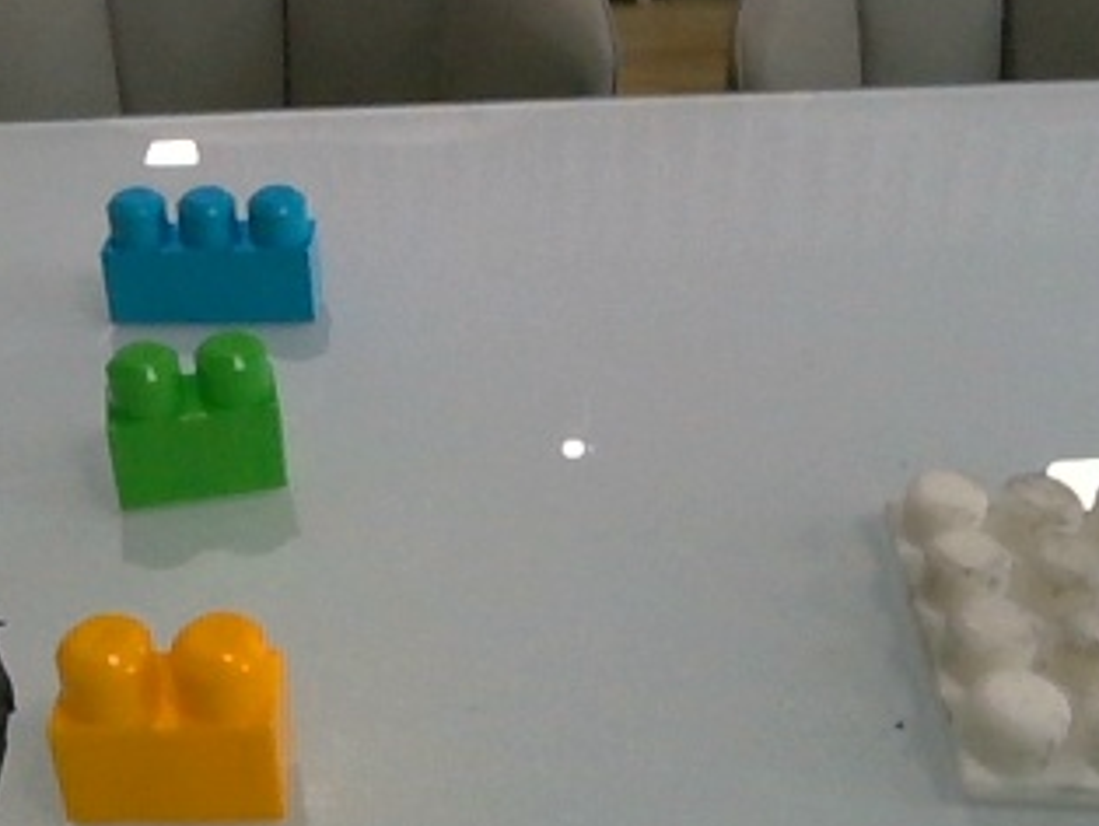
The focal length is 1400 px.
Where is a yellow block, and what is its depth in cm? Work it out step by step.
Location: (173, 722)
Opposite edges: (50, 722), (288, 716)
Size in pixels = sqrt((288 - 50)**2 + (722 - 716)**2) = 238 px
Actual size ~ 6.5 cm
Depth = focal length * actual size / size in pixels = 1400 * 6.5 / 238 = 38.2 cm
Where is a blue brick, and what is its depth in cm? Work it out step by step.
Location: (215, 253)
Opposite edges: (103, 257), (316, 257)
Size in pixels = 316 - 103 = 213 px
Actual size ~ 9.6 cm
Depth = focal length * actual size / size in pixels = 1400 * 9.6 / 213 = 63.1 cm
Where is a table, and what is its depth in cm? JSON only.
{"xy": [684, 327], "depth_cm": 63.3}
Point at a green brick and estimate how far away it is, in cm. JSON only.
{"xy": [201, 425], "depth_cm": 51.1}
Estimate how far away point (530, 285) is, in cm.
67.3
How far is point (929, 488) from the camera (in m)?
0.481
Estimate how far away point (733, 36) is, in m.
0.942
